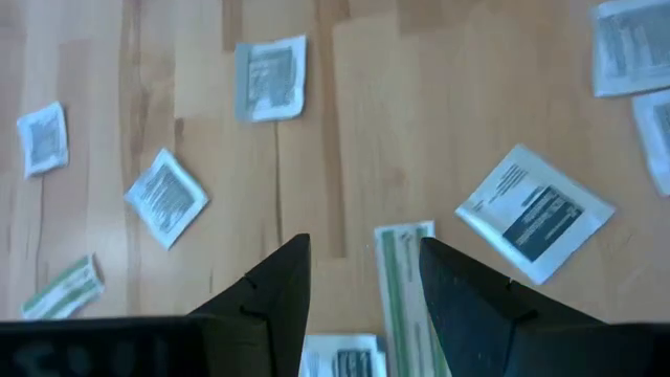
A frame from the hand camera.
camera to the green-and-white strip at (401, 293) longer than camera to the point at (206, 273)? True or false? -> false
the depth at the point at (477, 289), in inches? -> 2.8 in
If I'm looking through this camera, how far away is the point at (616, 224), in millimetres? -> 167 mm
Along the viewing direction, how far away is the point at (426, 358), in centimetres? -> 18.6 cm
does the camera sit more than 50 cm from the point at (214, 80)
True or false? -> false
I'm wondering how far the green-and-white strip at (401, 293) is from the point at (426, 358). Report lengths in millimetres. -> 37 mm
